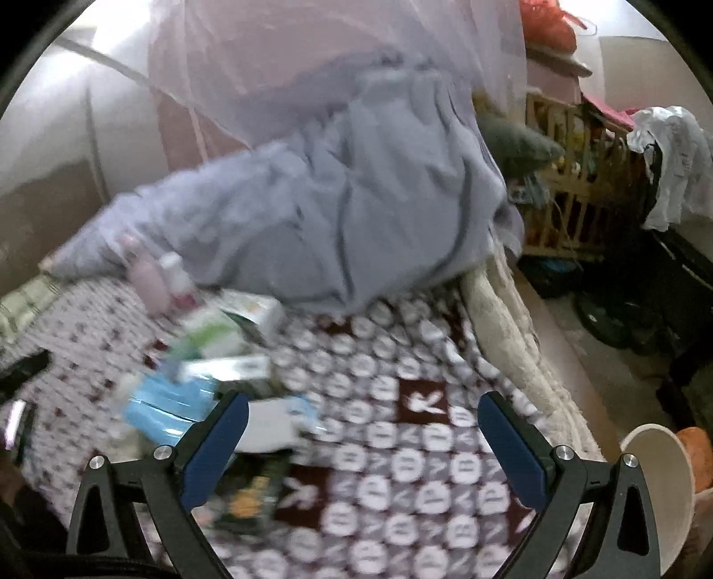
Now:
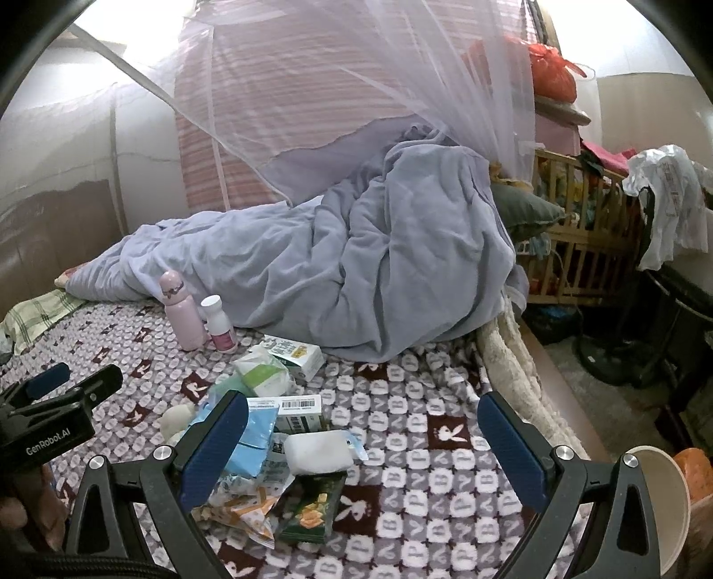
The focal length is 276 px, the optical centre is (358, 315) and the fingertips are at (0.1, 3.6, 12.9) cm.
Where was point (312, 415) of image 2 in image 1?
[256, 380]
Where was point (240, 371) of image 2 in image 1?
[188, 332]
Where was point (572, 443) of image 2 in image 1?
[577, 425]
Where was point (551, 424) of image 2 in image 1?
[551, 398]
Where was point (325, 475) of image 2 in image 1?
[271, 453]
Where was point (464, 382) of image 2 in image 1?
[443, 338]
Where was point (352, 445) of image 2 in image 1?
[304, 415]
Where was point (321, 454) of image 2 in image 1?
[267, 429]
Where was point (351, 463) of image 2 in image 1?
[300, 439]
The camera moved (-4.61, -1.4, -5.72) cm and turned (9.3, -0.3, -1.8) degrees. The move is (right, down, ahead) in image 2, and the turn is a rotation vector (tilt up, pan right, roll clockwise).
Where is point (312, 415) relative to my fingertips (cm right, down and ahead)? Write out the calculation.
Match in image 1: (256, 380)
Lens distortion: small
Without the rotation = (256, 380) rotated by (-9.3, 0.3, 1.8) degrees = (249, 426)
Shift in x = 249 - 312 = -63 px
Pixels from centre = 249 - 358 = -109 px
Depth = (focal length * move right - pixels from centre * move ahead) / shift = (276 * (-4.61) - (-109) * (-5.72)) / (-63) = (-1272.36 - 623.48) / (-63) = -1895.84 / (-63) = 30.1 cm
Right of the camera: about -5.4 cm
Down from the camera: about 11.5 cm
Offset = (right, down, depth) - fingertips = (-5.4, 11.5, 30.1) - (0.1, 3.6, 12.9) = (-5.5, 7.9, 17.2) cm
Would the fingertips close on that exact spot? no
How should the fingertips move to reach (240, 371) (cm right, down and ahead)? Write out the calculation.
Match in image 1: (188, 332)
Lens distortion: too large to triangulate
Depth by eye: about 33.3 cm
Right of the camera: about -15.5 cm
Down from the camera: about 7.3 cm
Offset = (right, down, depth) - fingertips = (-15.5, 7.3, 33.3) - (0.1, 3.6, 12.9) = (-15.6, 3.7, 20.4) cm
Would the fingertips close on that exact spot? no
